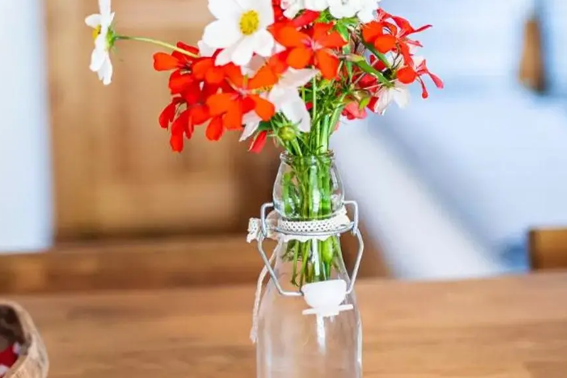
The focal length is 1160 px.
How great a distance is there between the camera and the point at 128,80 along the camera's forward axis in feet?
12.4

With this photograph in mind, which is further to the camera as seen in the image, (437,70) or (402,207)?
(437,70)

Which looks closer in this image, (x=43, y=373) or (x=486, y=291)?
(x=43, y=373)

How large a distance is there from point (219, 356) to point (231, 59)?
19.1 inches

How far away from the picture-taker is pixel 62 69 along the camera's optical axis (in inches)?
147

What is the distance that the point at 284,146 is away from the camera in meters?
0.88

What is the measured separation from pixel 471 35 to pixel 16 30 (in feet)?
4.46

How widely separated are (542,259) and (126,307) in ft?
2.07

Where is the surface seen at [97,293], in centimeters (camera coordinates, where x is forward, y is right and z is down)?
(148, -24, 13)

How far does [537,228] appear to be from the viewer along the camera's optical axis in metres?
1.67

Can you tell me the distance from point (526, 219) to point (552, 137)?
0.71 meters

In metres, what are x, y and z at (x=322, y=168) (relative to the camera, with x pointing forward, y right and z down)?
(0.88, 0.03, -0.02)

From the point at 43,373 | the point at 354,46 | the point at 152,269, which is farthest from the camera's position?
the point at 152,269

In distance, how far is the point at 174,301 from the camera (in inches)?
53.8

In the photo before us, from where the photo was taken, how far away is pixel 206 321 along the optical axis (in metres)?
1.30

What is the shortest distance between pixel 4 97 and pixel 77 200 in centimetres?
88

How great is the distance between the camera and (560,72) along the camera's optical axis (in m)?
3.62

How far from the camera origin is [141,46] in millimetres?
3726

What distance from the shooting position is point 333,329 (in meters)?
0.91

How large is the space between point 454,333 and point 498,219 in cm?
98

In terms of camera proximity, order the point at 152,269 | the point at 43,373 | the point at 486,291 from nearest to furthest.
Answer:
the point at 43,373, the point at 486,291, the point at 152,269

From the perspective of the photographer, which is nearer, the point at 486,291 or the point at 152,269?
the point at 486,291

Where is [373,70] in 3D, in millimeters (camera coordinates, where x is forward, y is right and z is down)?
(859, 67, -88)
